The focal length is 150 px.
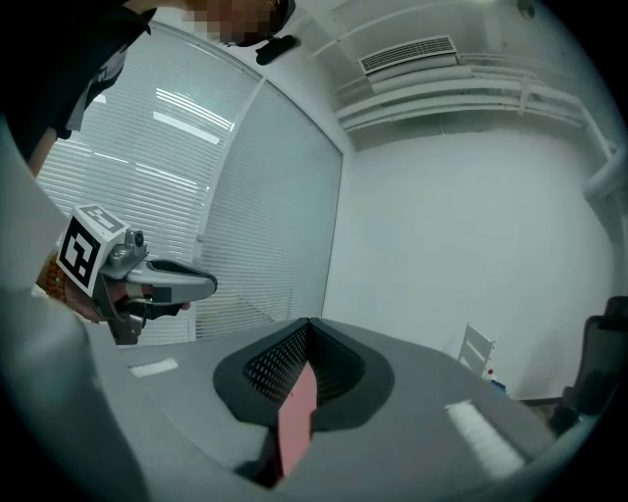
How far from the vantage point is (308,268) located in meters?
1.092

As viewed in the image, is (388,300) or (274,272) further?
(388,300)

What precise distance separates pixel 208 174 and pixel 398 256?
1.390 meters

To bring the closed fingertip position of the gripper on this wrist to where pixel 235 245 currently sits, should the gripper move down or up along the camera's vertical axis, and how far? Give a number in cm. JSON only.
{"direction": "up", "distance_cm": 6.5}

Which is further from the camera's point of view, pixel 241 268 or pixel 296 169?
pixel 296 169

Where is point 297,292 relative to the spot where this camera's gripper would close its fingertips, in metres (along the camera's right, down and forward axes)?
(-0.114, 0.265, 0.914)

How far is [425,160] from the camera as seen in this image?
1069 millimetres

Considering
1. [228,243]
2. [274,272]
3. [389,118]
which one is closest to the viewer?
[228,243]

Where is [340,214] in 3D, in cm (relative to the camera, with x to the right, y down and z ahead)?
(24.0, -32.4, 137.5)

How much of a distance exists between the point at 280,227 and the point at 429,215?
46.39 inches

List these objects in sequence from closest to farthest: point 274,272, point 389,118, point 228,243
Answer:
point 228,243 → point 274,272 → point 389,118

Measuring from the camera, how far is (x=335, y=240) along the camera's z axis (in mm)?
1326

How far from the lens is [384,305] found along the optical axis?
1.158 metres

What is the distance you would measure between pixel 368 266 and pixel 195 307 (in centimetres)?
128.9

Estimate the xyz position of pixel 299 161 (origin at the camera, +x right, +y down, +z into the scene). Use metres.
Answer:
(-0.104, -0.598, 0.927)

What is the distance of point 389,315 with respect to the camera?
1.119m

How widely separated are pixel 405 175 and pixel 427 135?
541 mm

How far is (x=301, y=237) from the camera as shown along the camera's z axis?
1011 mm

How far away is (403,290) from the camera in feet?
3.551

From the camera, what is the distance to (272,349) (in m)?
0.068

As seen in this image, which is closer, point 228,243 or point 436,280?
point 228,243

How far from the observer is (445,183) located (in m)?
0.948

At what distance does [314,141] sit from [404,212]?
3.189ft

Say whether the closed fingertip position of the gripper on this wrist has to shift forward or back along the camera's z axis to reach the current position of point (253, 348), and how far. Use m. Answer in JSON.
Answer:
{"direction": "back", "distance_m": 0.043}

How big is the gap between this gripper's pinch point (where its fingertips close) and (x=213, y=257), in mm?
659

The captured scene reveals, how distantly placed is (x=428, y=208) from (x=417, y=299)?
0.758 meters

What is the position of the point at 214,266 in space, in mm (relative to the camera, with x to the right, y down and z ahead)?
(-457, 83, 595)
